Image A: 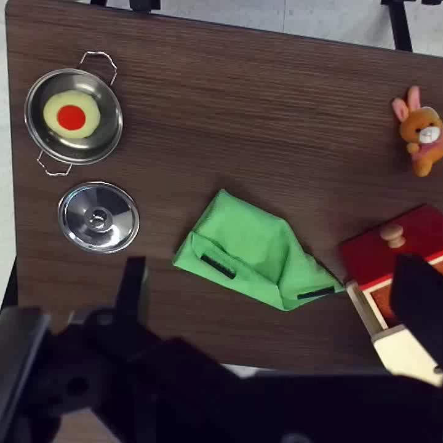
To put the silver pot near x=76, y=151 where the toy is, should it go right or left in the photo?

right

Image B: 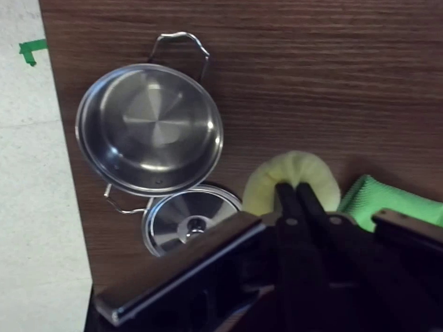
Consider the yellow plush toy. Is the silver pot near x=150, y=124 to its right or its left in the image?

left

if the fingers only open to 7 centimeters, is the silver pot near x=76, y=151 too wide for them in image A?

yes

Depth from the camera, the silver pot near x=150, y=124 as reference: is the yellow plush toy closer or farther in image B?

closer

